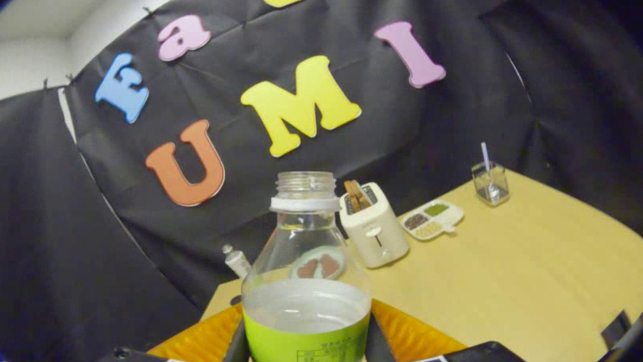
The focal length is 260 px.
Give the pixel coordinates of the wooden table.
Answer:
[523, 286]

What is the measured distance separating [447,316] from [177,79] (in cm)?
114.8

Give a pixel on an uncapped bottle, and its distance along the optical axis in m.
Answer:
(306,302), 0.094 m

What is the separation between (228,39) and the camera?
764mm

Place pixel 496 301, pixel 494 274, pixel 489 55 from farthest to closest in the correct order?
pixel 489 55 → pixel 494 274 → pixel 496 301

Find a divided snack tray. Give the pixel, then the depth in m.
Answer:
[431, 218], 0.672 m

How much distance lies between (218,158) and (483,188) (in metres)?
0.865

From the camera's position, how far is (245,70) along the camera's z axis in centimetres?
80.1

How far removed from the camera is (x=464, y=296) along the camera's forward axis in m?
0.388

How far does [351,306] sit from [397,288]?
0.495 meters

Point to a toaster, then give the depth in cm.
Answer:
[374,226], 57.2 cm

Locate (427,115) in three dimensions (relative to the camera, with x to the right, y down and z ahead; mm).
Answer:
(371, -265, 819)

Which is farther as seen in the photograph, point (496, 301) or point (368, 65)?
point (368, 65)

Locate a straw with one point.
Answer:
[486, 155]

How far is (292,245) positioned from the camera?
0.107 meters

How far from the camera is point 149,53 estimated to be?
2.454 feet

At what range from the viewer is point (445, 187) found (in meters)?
0.878

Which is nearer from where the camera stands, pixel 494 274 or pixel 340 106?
pixel 494 274

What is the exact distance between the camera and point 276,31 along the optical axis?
2.510 feet

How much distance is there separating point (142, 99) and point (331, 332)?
110.6cm

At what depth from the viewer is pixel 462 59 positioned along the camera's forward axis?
0.749 metres

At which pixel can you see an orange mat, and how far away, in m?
(419,338), 0.085 m

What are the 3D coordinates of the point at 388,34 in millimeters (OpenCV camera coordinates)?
(246, -605, 751)
